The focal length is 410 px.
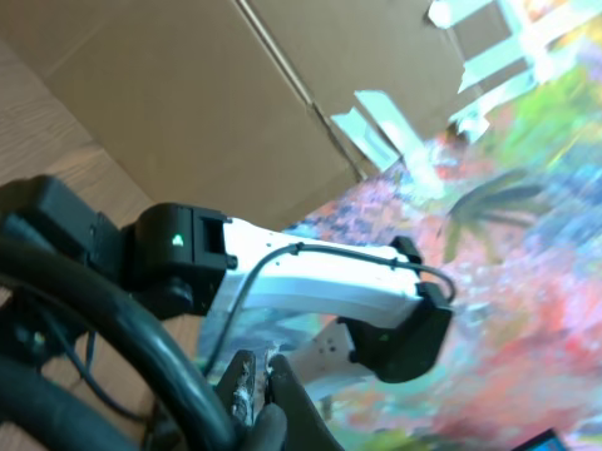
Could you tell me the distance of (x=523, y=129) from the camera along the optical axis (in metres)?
0.946

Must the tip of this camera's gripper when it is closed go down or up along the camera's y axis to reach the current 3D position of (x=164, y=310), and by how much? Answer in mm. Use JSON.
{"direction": "down", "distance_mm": 28}

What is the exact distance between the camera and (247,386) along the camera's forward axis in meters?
0.074

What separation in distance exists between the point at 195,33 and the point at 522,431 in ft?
5.263

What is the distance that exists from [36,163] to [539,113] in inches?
40.26

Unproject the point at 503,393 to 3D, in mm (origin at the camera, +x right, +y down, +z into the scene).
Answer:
(650, 545, 1365)

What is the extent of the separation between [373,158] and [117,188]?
574 mm

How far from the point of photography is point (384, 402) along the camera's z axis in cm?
135.6

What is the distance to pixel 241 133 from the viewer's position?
2.962ft

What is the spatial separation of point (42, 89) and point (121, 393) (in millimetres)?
642

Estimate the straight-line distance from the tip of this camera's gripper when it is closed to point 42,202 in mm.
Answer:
223

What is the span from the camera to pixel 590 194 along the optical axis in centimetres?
103.5

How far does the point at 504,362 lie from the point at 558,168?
2.071ft

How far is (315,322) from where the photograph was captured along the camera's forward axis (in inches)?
46.32

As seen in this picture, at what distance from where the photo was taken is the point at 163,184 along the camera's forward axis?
947mm

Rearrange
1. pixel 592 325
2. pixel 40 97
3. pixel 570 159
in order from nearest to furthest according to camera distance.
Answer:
pixel 40 97 < pixel 570 159 < pixel 592 325

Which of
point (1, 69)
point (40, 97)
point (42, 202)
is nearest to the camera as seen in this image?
point (42, 202)

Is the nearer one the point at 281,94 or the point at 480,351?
the point at 281,94

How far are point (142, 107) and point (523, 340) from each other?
1232 millimetres

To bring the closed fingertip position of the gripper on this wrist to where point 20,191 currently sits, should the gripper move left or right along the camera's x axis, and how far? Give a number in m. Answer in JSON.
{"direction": "left", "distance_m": 0.177}

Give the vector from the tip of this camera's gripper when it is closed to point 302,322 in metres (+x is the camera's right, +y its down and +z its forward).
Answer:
(0.012, 0.245, 1.079)

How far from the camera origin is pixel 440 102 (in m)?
0.901

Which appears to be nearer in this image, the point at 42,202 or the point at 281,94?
the point at 42,202

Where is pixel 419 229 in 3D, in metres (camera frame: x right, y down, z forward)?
(0.295, 0.011, 1.057)

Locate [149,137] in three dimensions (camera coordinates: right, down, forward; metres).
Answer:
(-0.342, -0.200, 0.893)

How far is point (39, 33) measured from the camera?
30.76 inches

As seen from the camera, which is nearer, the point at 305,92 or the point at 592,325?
the point at 305,92
